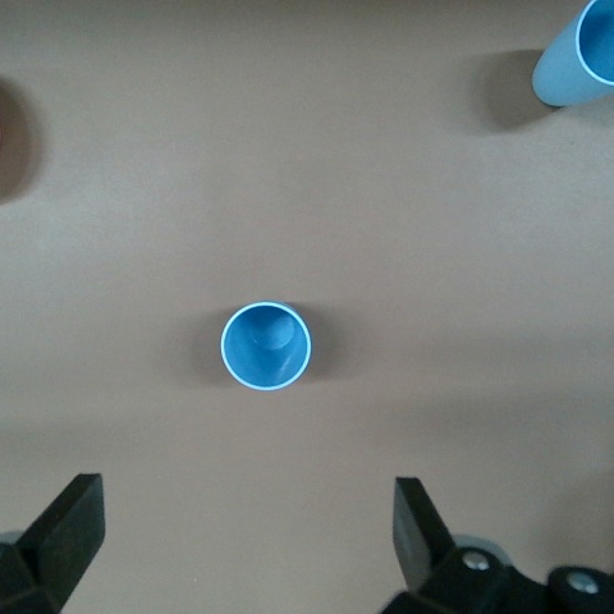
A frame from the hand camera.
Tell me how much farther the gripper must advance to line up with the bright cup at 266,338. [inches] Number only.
14.8
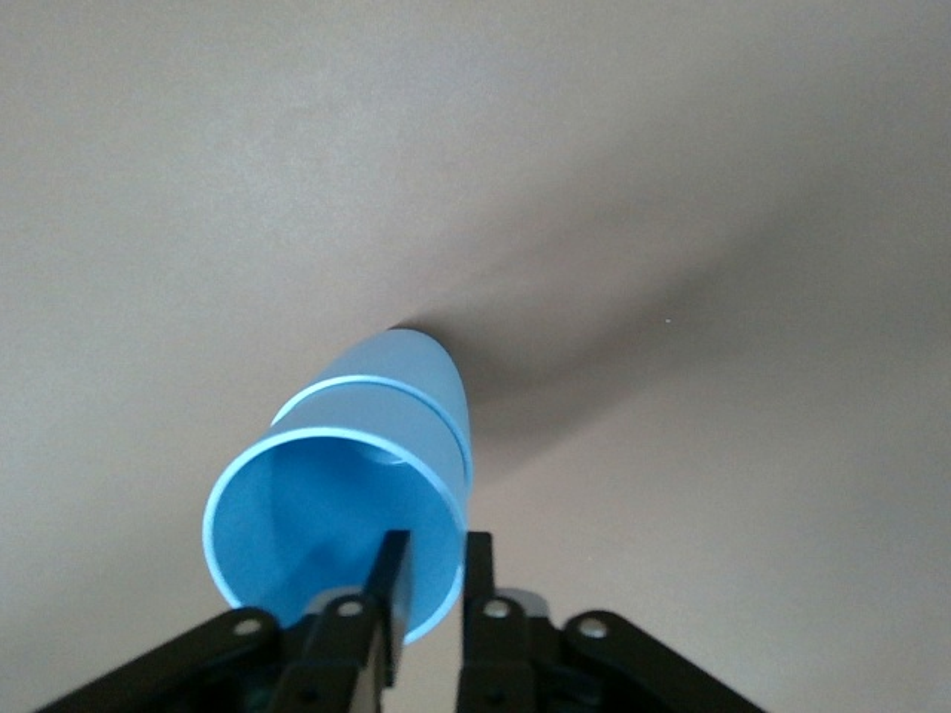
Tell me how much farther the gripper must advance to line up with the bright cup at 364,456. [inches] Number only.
4.1
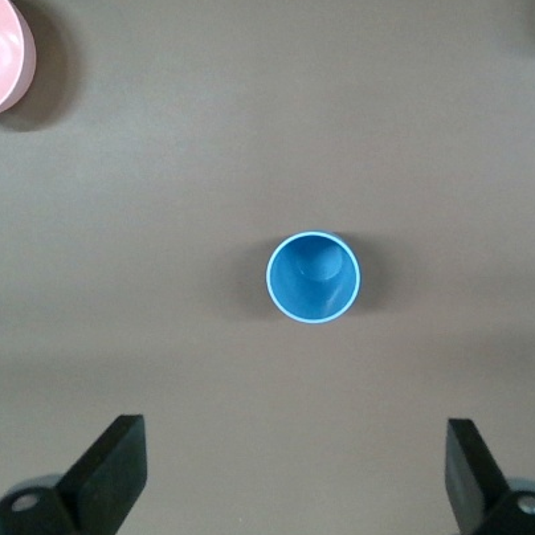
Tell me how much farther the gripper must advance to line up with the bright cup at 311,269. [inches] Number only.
14.8
